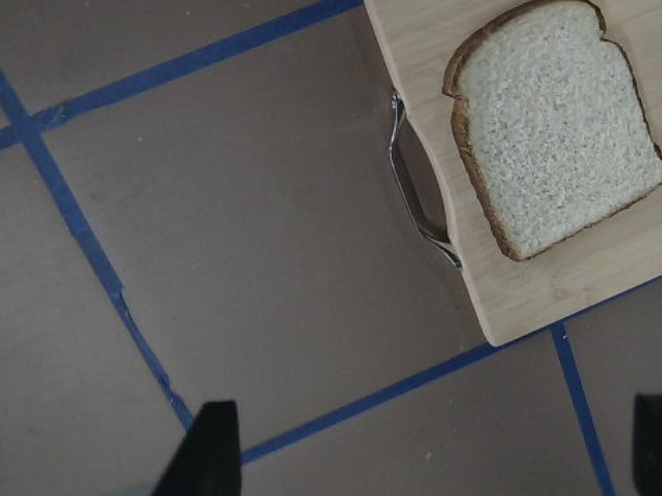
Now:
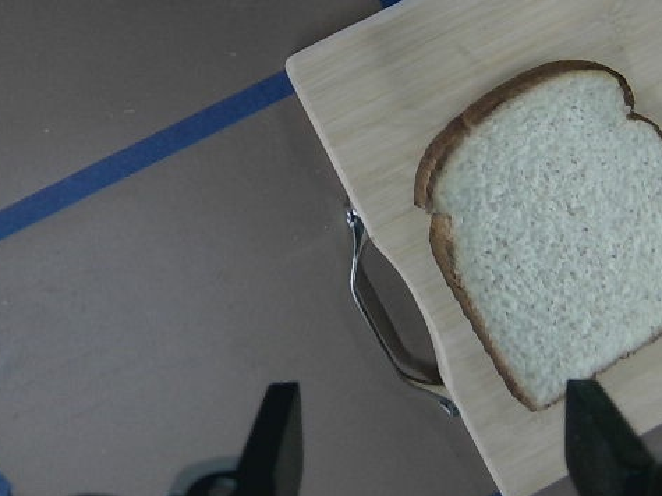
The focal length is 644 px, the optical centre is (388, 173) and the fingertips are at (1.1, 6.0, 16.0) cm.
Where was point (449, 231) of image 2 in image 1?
[466, 111]
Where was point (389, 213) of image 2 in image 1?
[423, 98]
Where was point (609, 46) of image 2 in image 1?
out of view
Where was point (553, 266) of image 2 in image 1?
[540, 149]
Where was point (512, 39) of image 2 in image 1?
out of view
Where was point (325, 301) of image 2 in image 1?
[368, 168]
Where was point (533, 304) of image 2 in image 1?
[523, 176]
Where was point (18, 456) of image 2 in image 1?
[131, 262]
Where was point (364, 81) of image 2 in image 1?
out of view
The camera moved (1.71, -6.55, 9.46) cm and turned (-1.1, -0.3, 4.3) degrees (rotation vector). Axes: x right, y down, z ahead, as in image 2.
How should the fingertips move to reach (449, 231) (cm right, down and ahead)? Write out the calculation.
Same point in image 1: (466, 111)
Lens distortion: small
With the camera's turn undone = (466, 111) rotated by (1.1, 0.3, -4.3) degrees = (464, 93)
Parallax in y = 93 - 231 = -138 px
Pixels from centre = 93 - 173 = -80 px
Depth = (focal length * move down - pixels from centre * move ahead) / parallax = (644 * (-6.55) - (-80) * 9.46) / (-138) = (-4218.2 - (-756.8)) / (-138) = -3461.4 / (-138) = 25.1 cm
Right of the camera = (x - centre x) * depth / focal length = (449 - 388) * 25.1 / 644 = 2.4 cm
Down from the camera = (y - centre y) * depth / focal length = (231 - 173) * 25.1 / 644 = 2.3 cm
From the fingertips = (right, down, depth) - fingertips = (2.4, 2.3, 25.1) - (1.1, 6.0, 16.0) = (1.3, -3.7, 9.1) cm
Between the fingers? no
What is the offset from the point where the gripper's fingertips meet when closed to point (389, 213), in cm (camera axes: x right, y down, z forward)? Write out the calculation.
Same point in image 1: (423, 98)
Lens distortion: small
With the camera's turn undone = (423, 98) rotated by (1.1, 0.3, -4.3) degrees = (420, 83)
Parallax in y = 83 - 213 = -130 px
Pixels from centre = 83 - 173 = -90 px
Depth = (focal length * move down - pixels from centre * move ahead) / parallax = (644 * (-6.55) - (-90) * 9.46) / (-130) = (-4218.2 - (-851.4)) / (-130) = -3366.8 / (-130) = 25.9 cm
Right of the camera = (x - centre x) * depth / focal length = (389 - 388) * 25.9 / 644 = 0.0 cm
Down from the camera = (y - centre y) * depth / focal length = (213 - 173) * 25.9 / 644 = 1.6 cm
From the fingertips = (right, down, depth) - fingertips = (0.0, 1.6, 25.9) - (1.1, 6.0, 16.0) = (-1.1, -4.4, 9.9) cm
Between the fingers? no
